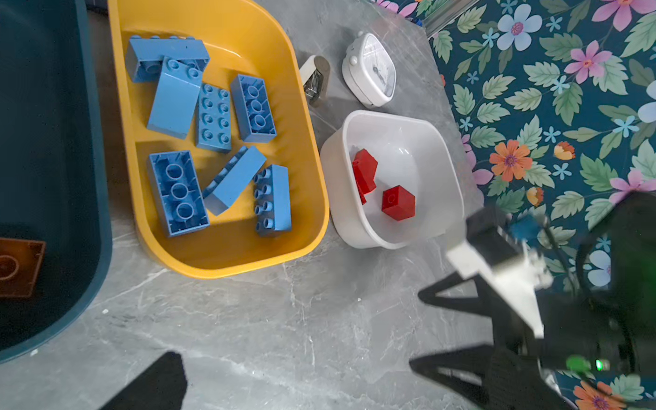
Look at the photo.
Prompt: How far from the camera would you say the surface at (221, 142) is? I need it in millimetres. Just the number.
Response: 309

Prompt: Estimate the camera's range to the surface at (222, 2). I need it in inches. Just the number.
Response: 11.7

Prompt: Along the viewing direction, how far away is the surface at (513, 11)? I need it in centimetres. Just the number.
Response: 64.2

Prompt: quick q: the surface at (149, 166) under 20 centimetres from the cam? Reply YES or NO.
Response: NO

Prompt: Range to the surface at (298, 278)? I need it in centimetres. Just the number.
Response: 34.3

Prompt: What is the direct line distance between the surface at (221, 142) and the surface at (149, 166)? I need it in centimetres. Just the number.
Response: 6.8

